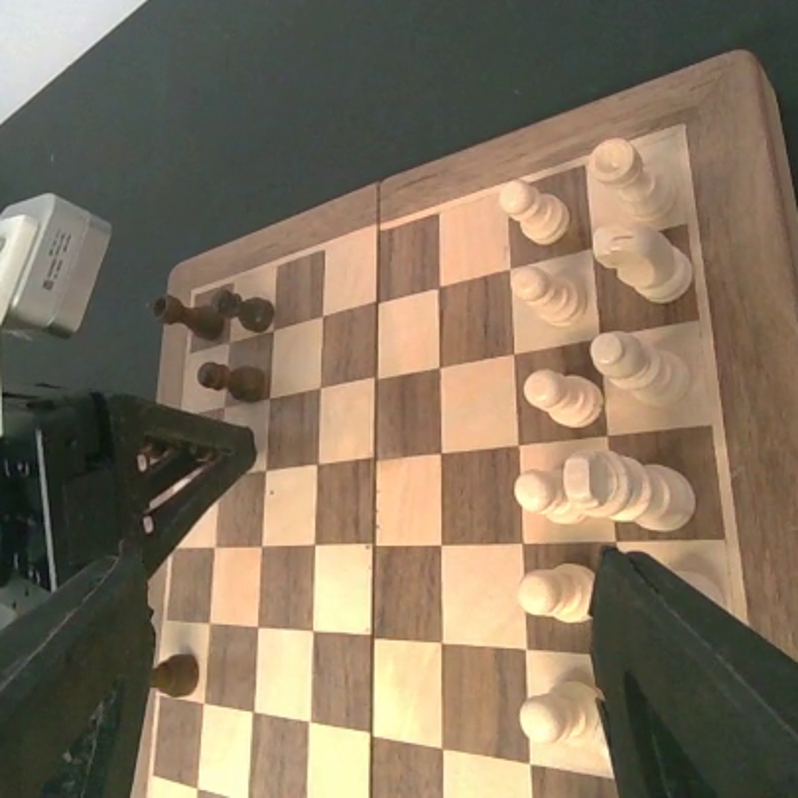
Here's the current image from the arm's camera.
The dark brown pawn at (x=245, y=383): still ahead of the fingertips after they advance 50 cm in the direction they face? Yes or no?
No
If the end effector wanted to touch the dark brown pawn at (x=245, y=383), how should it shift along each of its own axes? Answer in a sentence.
Shift 5.1 cm left, 9.5 cm down and 21.6 cm forward.
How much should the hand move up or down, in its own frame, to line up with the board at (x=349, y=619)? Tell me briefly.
Looks like 14.1 cm down.
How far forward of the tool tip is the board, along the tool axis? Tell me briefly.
12.9 cm forward.
